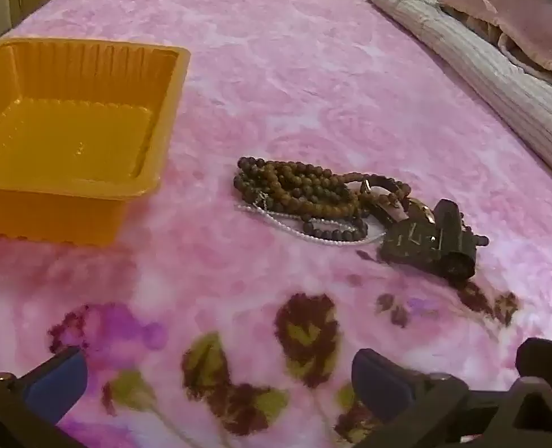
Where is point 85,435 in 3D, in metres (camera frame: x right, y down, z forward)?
(-0.084, 0.095, 0.158)

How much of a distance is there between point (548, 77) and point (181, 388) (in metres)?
0.702

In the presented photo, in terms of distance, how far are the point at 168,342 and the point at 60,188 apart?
98mm

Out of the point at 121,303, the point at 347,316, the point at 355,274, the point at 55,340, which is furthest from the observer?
the point at 355,274

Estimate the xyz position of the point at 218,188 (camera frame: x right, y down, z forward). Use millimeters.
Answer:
(-44, -27, 320)

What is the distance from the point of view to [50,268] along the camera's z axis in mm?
222

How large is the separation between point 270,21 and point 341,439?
0.759m

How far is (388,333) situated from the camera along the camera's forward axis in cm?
24.3

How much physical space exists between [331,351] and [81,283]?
146 mm

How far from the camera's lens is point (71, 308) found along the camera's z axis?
0.675 feet

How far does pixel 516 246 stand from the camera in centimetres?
35.5

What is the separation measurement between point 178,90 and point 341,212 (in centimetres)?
15.2

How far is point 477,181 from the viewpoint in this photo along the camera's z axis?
0.439m

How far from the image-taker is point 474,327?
0.850 feet

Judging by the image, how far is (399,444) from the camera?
6.4 cm

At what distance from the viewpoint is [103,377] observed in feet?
0.597

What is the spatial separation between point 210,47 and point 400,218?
1.378ft

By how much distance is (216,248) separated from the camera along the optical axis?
26.9cm

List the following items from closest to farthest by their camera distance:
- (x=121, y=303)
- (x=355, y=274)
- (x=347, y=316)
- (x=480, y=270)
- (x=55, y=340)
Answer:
(x=55, y=340) < (x=121, y=303) < (x=347, y=316) < (x=355, y=274) < (x=480, y=270)

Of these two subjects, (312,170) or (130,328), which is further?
(312,170)

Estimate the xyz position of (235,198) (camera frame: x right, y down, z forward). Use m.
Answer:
(-0.030, -0.020, 0.316)

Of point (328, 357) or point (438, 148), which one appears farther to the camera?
point (438, 148)
